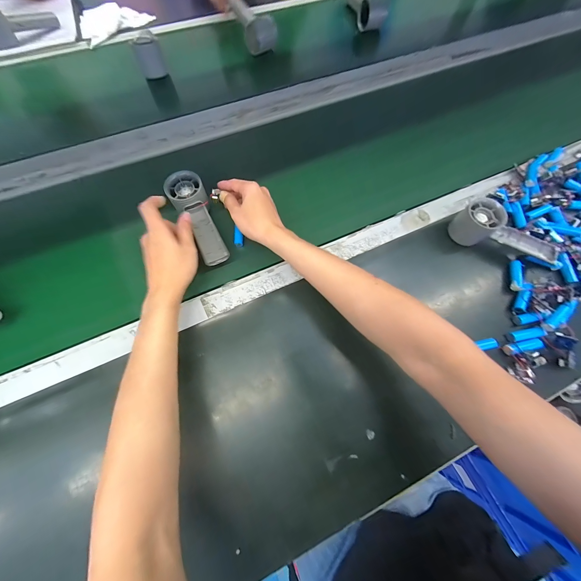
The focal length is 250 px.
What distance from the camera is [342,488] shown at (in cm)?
30.2

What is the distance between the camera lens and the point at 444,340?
0.237 metres

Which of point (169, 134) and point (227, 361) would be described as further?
point (169, 134)

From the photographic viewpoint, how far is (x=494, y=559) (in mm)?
341

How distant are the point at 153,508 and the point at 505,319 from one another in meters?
0.496

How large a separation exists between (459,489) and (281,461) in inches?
13.85

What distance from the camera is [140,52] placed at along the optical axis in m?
0.515

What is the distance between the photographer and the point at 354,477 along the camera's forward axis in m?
0.305

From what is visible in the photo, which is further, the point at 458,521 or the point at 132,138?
the point at 132,138

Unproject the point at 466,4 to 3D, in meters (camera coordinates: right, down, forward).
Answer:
(0.599, -0.973, 0.842)

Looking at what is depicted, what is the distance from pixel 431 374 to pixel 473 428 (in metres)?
0.052

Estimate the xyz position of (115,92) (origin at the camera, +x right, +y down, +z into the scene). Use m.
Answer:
(-0.675, -0.763, 0.952)

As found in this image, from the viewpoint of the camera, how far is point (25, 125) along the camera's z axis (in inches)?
28.08

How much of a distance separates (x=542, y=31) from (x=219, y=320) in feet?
4.543

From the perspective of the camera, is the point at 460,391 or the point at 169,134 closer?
the point at 460,391

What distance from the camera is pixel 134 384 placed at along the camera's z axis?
0.257 metres

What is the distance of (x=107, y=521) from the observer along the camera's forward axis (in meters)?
0.194

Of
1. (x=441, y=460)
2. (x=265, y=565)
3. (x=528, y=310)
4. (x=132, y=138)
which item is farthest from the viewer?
(x=132, y=138)

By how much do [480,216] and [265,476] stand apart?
1.584 feet

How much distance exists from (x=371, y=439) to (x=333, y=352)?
0.385 ft

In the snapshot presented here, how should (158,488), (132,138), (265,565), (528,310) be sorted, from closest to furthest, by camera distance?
(158,488), (265,565), (528,310), (132,138)

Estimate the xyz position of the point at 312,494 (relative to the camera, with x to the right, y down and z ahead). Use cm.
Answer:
(2.7, 25.0, 30.3)

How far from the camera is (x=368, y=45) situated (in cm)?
64.7
